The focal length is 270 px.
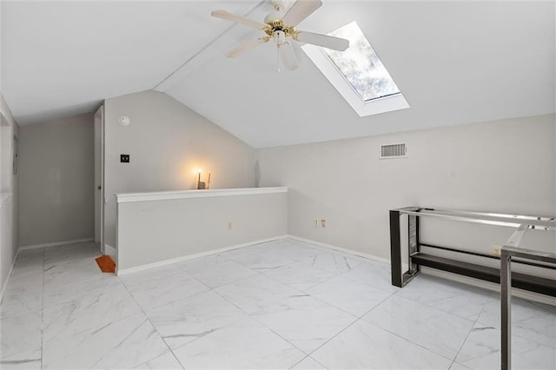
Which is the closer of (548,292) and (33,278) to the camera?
(548,292)

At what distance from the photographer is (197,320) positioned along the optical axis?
7.11ft

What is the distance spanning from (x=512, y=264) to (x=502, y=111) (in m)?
1.48

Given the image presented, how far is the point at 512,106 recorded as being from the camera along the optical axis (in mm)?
2459

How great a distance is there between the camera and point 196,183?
5.00 m

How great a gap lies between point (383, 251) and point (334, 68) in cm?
243

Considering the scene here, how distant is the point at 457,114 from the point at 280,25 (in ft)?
6.80

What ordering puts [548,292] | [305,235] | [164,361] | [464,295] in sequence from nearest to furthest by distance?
[164,361], [548,292], [464,295], [305,235]

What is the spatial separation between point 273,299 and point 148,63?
2.86 meters

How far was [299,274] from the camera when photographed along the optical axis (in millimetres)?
3146

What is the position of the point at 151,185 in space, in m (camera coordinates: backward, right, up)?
(-4.45, -2.12, -0.01)

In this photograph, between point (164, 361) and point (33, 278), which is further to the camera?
point (33, 278)

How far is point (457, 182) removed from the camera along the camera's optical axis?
2.94 meters

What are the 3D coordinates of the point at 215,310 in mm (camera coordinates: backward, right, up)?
(-2322, -552, -1100)

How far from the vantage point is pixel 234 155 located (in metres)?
5.44

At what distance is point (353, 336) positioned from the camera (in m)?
1.93

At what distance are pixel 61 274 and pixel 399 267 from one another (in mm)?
3870

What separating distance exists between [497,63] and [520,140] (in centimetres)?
88

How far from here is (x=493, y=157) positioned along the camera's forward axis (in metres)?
2.70

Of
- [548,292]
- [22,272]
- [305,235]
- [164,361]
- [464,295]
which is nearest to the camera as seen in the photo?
[164,361]

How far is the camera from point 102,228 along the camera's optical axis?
4.08 metres

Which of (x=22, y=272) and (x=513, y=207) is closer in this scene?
(x=513, y=207)

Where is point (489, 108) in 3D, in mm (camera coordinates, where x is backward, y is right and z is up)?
(-2568, 2050, 745)
